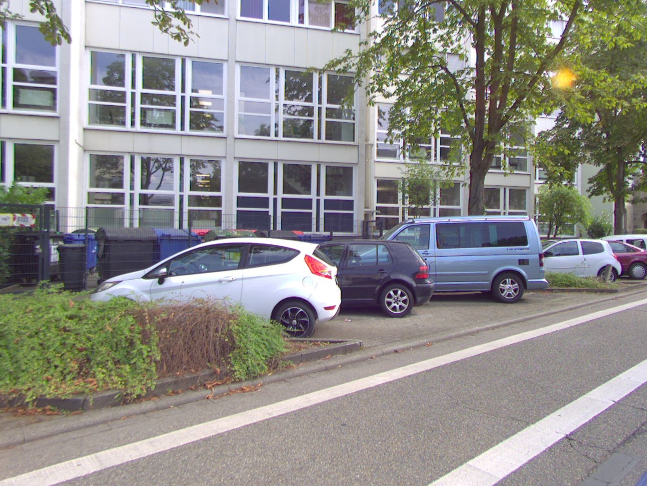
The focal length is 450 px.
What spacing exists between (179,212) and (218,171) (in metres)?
3.16

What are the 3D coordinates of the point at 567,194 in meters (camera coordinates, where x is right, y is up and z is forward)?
(15.45, 2.98, 29.10)

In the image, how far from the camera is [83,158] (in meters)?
16.4

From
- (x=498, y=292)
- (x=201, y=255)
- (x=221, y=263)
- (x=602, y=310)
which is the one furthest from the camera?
(x=498, y=292)

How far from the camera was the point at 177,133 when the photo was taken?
17.2 m

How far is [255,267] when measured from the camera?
6.55 m

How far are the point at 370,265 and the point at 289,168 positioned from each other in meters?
14.9

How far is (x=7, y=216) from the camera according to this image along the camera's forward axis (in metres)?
9.22

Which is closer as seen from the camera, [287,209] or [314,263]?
[314,263]

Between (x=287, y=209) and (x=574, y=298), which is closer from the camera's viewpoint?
(x=574, y=298)

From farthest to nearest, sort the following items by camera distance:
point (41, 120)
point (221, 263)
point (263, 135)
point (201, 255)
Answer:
point (263, 135), point (41, 120), point (201, 255), point (221, 263)

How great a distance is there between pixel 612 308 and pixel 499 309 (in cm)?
252

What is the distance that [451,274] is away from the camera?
34.9 feet

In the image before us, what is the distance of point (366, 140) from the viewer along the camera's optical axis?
2315cm

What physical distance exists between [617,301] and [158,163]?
1773 centimetres

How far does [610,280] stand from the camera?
1466 centimetres

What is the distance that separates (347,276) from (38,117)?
12.2 m

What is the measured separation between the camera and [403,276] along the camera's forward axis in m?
8.53

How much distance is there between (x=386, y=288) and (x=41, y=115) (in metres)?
12.9

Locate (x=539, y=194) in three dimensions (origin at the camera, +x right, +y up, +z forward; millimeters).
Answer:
(15147, 3261, 32280)

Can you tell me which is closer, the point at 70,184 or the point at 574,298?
the point at 574,298

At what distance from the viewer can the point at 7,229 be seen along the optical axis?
35.7 ft

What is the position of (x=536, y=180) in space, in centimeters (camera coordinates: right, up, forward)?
(1491, 425, 3218)
